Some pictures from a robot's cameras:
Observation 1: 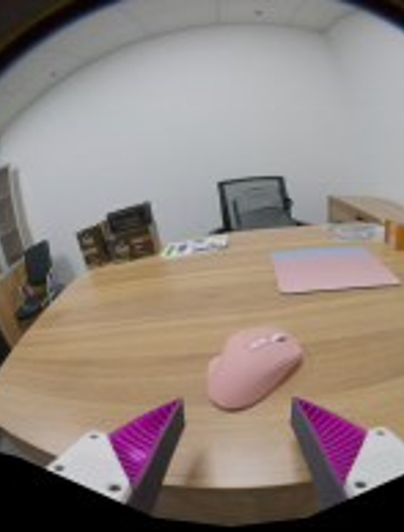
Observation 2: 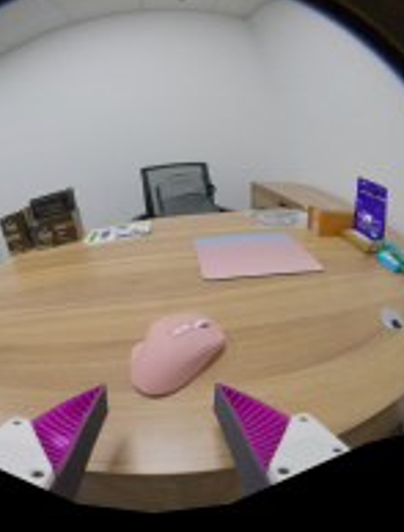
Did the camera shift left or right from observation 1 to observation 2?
Right
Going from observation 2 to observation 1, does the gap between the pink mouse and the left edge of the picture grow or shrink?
Grow
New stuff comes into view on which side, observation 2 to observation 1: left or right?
Left
